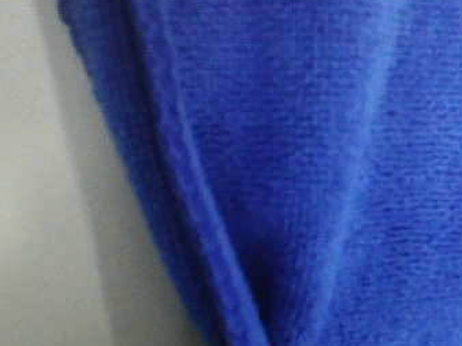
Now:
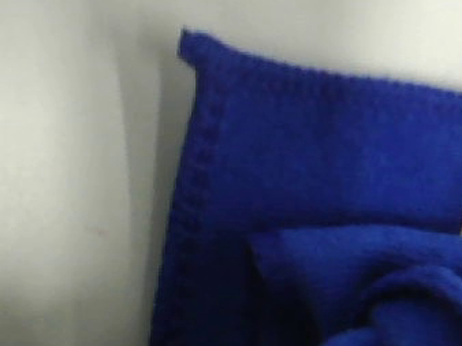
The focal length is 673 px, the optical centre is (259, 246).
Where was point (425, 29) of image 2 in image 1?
out of view
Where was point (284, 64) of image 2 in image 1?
out of view
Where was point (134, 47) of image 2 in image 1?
out of view
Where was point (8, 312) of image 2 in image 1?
out of view
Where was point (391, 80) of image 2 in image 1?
out of view
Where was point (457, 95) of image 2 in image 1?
out of view
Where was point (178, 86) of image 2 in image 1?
out of view
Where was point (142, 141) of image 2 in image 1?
out of view
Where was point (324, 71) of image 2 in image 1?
out of view
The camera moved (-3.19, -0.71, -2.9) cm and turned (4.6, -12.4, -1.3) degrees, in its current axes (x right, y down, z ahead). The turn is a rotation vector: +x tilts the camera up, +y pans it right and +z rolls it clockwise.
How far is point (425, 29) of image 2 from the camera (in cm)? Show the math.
In image 1: out of view, so can't triangulate
Depth by eye ≈ 12.4 cm
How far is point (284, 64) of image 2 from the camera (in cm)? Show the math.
In image 1: out of view, so can't triangulate
Depth by eye ≈ 11.6 cm
